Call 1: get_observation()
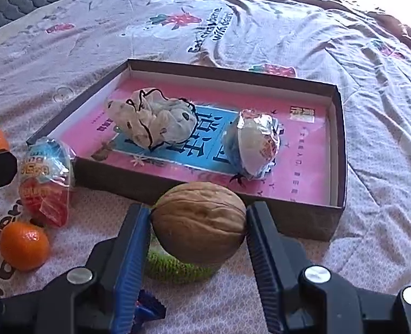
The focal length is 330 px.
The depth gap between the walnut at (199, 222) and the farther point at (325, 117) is 27.6 centimetres.
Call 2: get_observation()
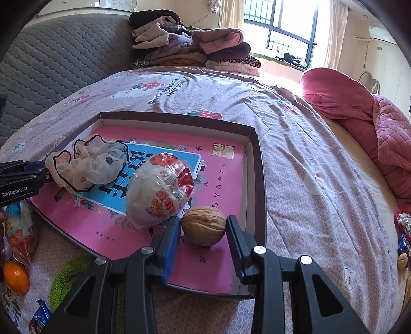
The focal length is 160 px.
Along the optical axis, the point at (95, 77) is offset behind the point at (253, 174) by 47.2 centimetres.
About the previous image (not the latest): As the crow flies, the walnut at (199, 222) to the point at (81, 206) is 20.3 centimetres.
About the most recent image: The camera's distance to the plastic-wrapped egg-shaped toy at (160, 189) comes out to 11.0 centimetres.
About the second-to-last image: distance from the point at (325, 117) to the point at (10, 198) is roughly 36.3 centimetres
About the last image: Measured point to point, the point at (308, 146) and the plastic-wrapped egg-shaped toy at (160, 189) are 29.4 centimetres apart.
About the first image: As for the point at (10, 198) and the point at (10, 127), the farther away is the point at (10, 127).
